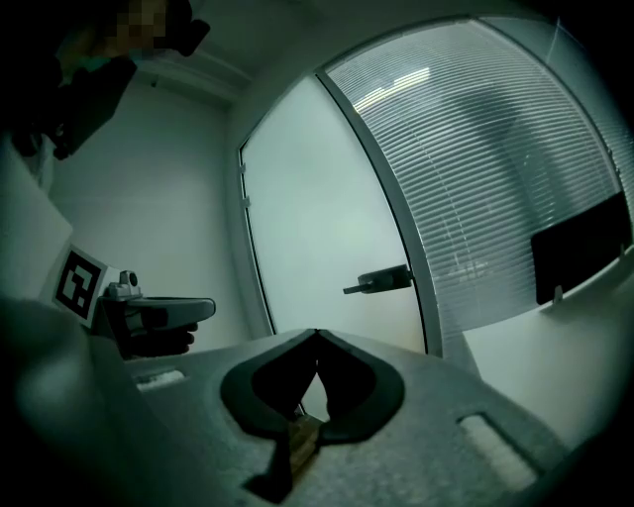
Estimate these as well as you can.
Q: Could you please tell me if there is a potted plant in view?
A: No, I can't see a potted plant in this photo.
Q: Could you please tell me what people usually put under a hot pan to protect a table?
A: A trivet or heatproof mat
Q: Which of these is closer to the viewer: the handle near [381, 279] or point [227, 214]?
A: handle near [381, 279]
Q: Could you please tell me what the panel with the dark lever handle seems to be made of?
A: It seems to be made of frosted glass.
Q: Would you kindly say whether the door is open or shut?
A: It looks shut.
